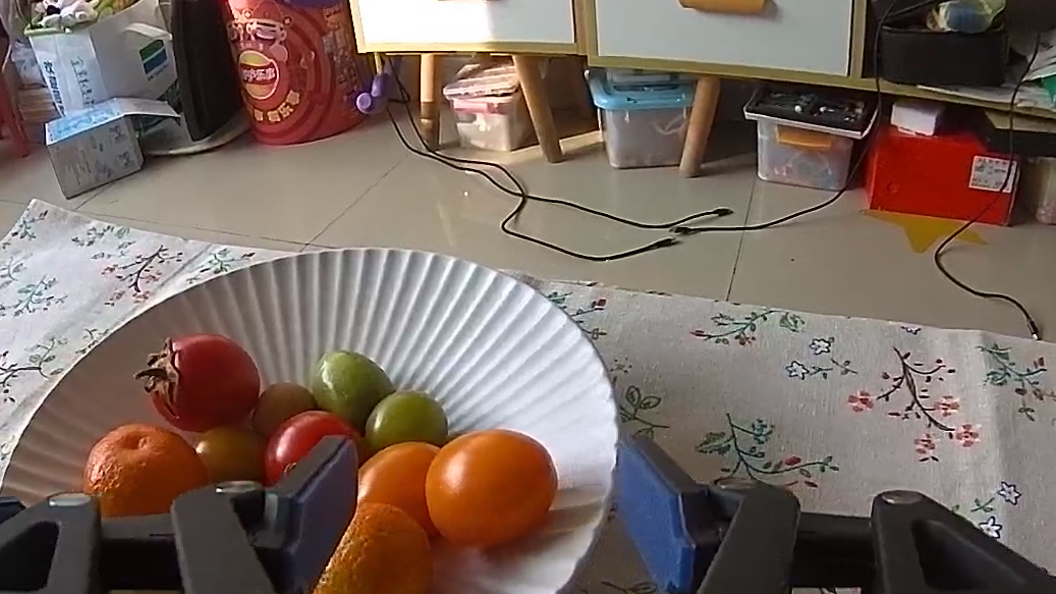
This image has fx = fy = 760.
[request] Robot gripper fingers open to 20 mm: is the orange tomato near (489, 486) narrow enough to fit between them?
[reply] No.
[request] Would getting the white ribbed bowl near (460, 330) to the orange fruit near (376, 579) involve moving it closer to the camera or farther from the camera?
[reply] Closer.
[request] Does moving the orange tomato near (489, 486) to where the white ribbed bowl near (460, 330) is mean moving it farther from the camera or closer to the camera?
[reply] Farther.
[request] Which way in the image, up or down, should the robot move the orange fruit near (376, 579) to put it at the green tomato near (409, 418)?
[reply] Up.
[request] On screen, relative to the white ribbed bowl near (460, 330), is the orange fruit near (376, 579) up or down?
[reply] Down.
